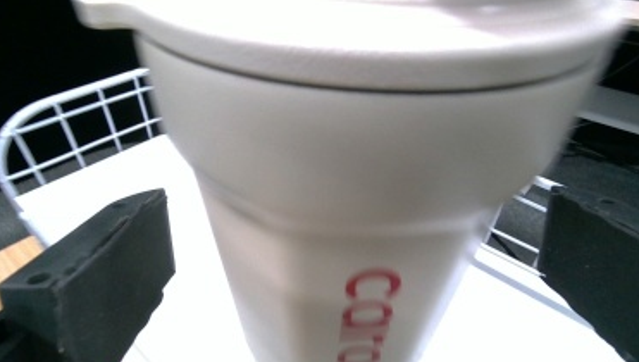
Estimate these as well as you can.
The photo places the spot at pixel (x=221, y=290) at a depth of 18.0 centimetres.
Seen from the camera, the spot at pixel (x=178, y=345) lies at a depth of 15.8 centimetres.
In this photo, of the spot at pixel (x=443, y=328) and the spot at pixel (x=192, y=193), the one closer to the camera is the spot at pixel (x=443, y=328).
